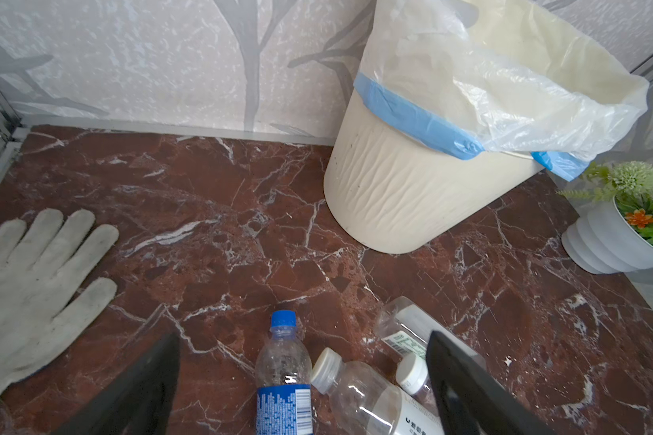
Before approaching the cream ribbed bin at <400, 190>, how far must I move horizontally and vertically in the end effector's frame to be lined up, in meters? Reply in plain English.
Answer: To center the cream ribbed bin at <400, 190> on the tool axis, the gripper moves 0.12 m to the right and 0.05 m down.
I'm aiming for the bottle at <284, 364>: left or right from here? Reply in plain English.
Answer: To center on the bottle at <284, 364>, the arm must translate left.
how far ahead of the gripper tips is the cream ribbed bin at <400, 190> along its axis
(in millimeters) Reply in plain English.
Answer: The axial distance from the jaws to the cream ribbed bin at <400, 190> is 228 mm.
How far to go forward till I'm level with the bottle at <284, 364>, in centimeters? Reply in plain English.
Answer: Projected onto the approach axis, the distance from the fingertips to the bottle at <284, 364> comes to 11 cm.
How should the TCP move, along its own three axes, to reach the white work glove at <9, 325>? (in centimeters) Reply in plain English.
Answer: In the end effector's own frame, reaching the white work glove at <9, 325> takes a move of 30 cm to the left, 15 cm down and 13 cm forward.
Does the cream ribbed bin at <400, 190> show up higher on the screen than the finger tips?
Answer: Yes.
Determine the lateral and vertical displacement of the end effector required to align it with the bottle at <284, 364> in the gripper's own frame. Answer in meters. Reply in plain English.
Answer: Aligning the claw with the bottle at <284, 364> in the gripper frame takes 0.02 m to the left and 0.18 m down.
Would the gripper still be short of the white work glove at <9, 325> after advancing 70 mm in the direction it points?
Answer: Yes
